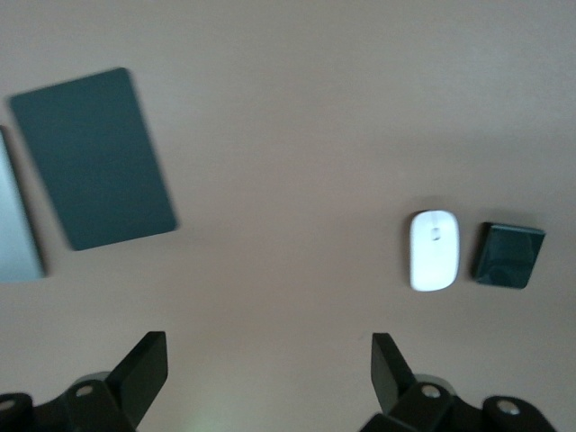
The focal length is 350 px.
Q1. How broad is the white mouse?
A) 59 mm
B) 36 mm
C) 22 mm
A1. A

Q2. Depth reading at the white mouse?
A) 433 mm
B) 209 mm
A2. A

